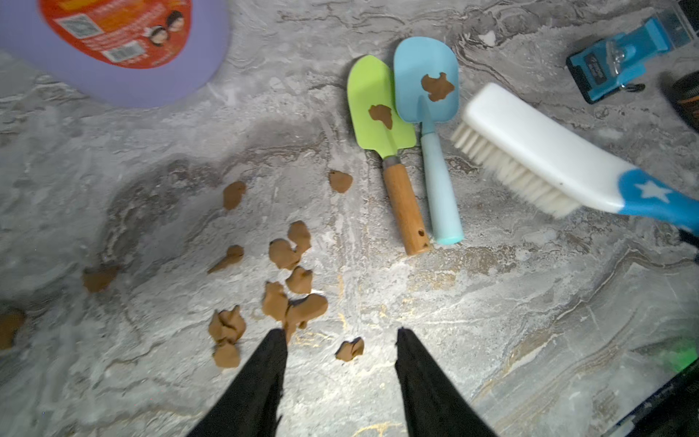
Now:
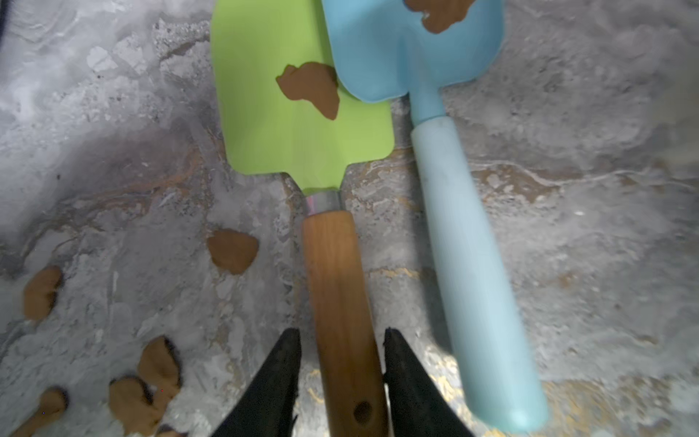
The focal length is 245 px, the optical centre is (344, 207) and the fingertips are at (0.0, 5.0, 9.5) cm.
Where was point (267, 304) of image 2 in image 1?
[355, 208]
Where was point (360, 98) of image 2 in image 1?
[403, 120]
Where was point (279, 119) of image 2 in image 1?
[370, 125]
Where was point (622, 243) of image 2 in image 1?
[499, 193]
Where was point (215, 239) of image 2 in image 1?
[333, 175]
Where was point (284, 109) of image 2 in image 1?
[371, 122]
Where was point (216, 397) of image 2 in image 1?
[327, 252]
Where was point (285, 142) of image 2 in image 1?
[373, 136]
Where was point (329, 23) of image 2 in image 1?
[393, 89]
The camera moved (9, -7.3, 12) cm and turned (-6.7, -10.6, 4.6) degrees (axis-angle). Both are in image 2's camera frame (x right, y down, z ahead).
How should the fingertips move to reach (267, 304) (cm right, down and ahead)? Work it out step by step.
In image 1: (355, 208)
Lens distortion: small
With the camera's turn undone = (355, 208) rotated by (6.7, 10.6, -4.6) degrees = (400, 176)
Parallax in x = 400 - 267 = 133 px
Pixels from centre = 400 - 344 = 56 px
Depth = (focal length × move right - pixels from centre × move ahead) / parallax = (245 × 9 - 56 × 12) / 133 = (2205 - 672) / 133 = 1533 / 133 = 11.5 cm
Right of the camera ≈ -3.6 cm
Down from the camera ≈ 4.3 cm
From the fingertips = (right, down, depth) - fingertips = (-3.6, 4.3, 11.5) - (0.0, 5.0, 9.5) = (-3.6, -0.7, 2.0) cm
Is that point where the fingertips would close? no
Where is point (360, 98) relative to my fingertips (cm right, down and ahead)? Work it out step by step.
In image 1: (403, 120)
Lens distortion: small
With the camera's turn undone = (403, 120) rotated by (6.7, 10.6, -4.6) degrees = (449, 72)
Parallax in x = 449 - 360 = 89 px
Pixels from centre = 449 - 344 = 105 px
Depth = (focal length × move right - pixels from centre × move ahead) / parallax = (245 × 9 - 105 × 12) / 89 = (2205 - 1260) / 89 = 945 / 89 = 10.6 cm
Right of the camera ≈ 0.7 cm
Down from the camera ≈ -4.4 cm
From the fingertips = (right, down, depth) - fingertips = (0.7, -4.4, 10.6) - (0.0, 5.0, 9.5) = (0.7, -9.4, 1.1) cm
Is that point where the fingertips would close? no
